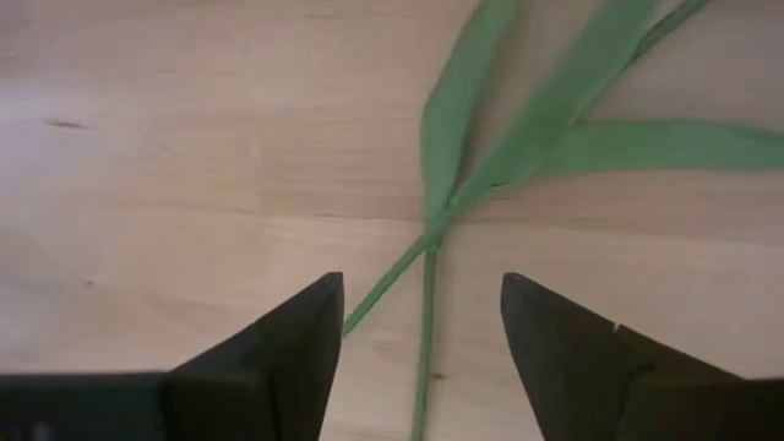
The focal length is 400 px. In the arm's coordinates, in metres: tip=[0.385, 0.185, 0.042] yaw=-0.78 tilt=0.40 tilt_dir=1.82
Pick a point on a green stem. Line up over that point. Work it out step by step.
Green stem: at (431, 255)
Spot straight below the gripper: (461, 248)
Offset right in the picture ≈ -0.011 m
Offset up in the picture ≈ -0.004 m
Picture right, in the arm's axes = (cos(yaw), sin(yaw)) = (cos(-0.78), sin(-0.78)) = (0.711, -0.703)
Picture up, in the arm's axes = (-sin(yaw), cos(yaw)) = (0.703, 0.711)
Move = offset right * picture right + offset up * picture up = -0.011 * (0.711, -0.703) + (-0.004) * (0.703, 0.711) = (-0.011, 0.005) m
Goal = tip + move = (0.385, 0.185) + (-0.011, 0.005) = (0.374, 0.190) m
Length of the move = sqrt((-0.011)^2 + 0.005^2) = 0.012 m
Lined up already (within 0.02 m)? 0.012 < 0.02, so yes
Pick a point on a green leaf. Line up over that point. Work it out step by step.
Green leaf: at (453, 103)
Spot straight below the gripper: (461, 248)
Offset right in the picture ≈ -0.005 m
Offset up in the picture ≈ 0.054 m
Picture right, in the arm's axes = (cos(yaw), sin(yaw)) = (cos(-0.78), sin(-0.78)) = (0.711, -0.703)
Picture up, in the arm's axes = (-sin(yaw), cos(yaw)) = (0.703, 0.711)
Move = offset right * picture right + offset up * picture up = -0.005 * (0.711, -0.703) + 0.054 * (0.703, 0.711) = (0.034, 0.042) m
Goal = tip + move = (0.385, 0.185) + (0.034, 0.042) = (0.419, 0.227) m
Length of the move = sqrt(0.034^2 + 0.042^2) = 0.054 m
Lined up already (within 0.02 m)? 0.054 >= 0.02, so no
